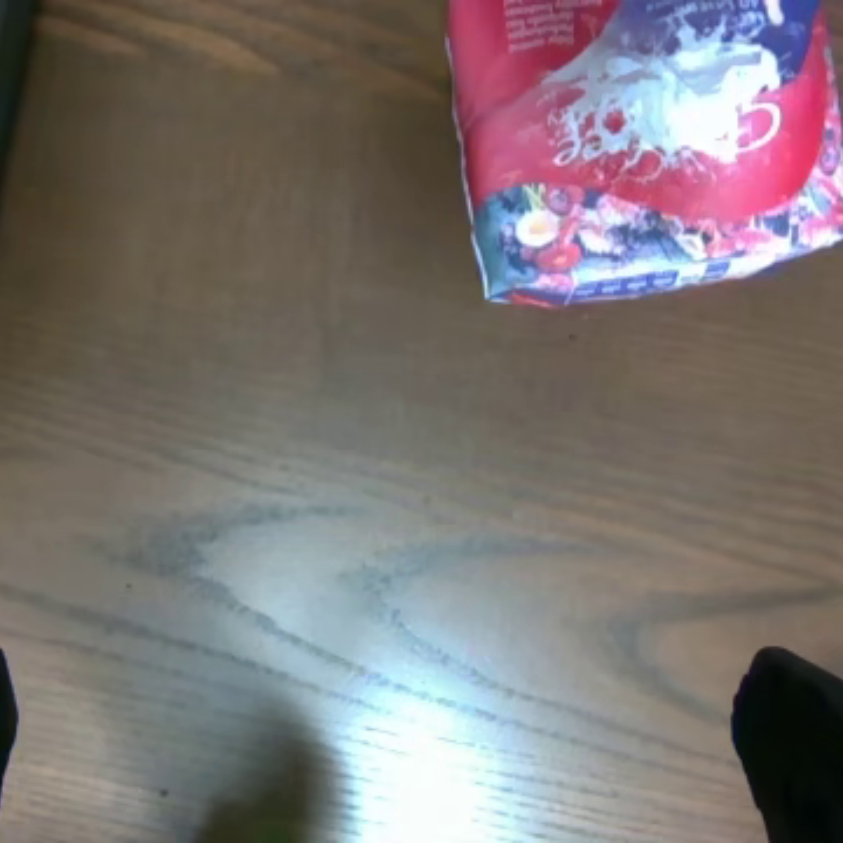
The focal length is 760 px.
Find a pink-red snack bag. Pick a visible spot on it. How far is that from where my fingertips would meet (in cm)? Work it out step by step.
Where the fingertips would meet: pixel (360, 692), depth ≈ 9.5 cm
Pink-red snack bag: pixel (652, 115), depth ≈ 26.2 cm
Ahead = object depth - fingertip depth = 26.2 - 9.5 = 16.7 cm
Right of the fingertips ≈ 9.9 cm
Down from the fingertips ≈ -14.0 cm
Total distance = √(ahead² + right² + down²) = √(16.7² + 9.9² + (-14.0)²) = 23.9 cm
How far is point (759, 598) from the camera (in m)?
0.332
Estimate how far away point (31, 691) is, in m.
0.354
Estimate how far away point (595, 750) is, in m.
0.340
